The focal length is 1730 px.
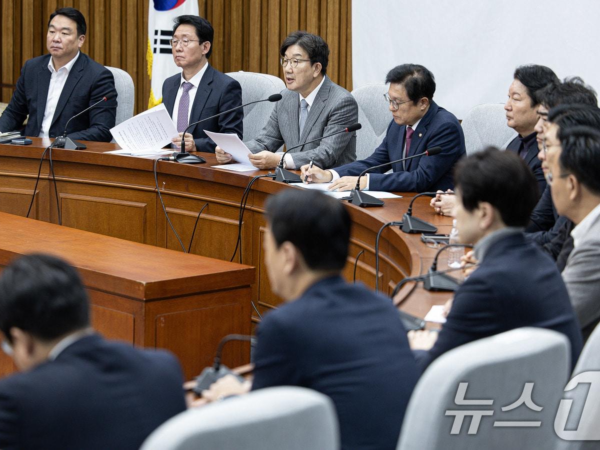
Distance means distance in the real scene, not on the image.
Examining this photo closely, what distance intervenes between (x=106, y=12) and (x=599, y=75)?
6.40 metres

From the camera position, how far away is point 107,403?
8.17 ft

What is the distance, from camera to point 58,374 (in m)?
2.44

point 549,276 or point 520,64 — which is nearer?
point 549,276

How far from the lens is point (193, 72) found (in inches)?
371

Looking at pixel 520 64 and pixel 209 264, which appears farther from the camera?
pixel 520 64

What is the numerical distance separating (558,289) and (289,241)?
63cm

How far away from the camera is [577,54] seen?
348 inches

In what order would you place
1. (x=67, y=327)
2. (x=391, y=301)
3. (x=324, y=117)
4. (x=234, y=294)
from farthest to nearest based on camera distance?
(x=324, y=117) > (x=234, y=294) > (x=391, y=301) > (x=67, y=327)

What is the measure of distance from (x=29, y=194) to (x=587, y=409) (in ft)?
19.0

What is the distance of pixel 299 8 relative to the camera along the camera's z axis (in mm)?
12688

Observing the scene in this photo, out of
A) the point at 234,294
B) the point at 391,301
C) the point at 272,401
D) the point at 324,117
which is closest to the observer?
the point at 272,401

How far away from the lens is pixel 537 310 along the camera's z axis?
10.6 ft

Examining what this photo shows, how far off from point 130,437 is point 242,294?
3109mm

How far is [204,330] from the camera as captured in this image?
5.44m

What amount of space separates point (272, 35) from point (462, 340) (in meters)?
9.93

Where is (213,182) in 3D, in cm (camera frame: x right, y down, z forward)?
(-39, -19, 766)

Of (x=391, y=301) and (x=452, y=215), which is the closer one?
(x=391, y=301)

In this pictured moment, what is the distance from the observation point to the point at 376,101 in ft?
29.2

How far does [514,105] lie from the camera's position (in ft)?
21.4

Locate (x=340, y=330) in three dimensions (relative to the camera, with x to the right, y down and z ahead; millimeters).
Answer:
(66, 170, 2781)

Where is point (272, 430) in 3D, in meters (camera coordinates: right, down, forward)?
(-0.03, 0.25, 2.13)

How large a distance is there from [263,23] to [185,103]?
3946 mm
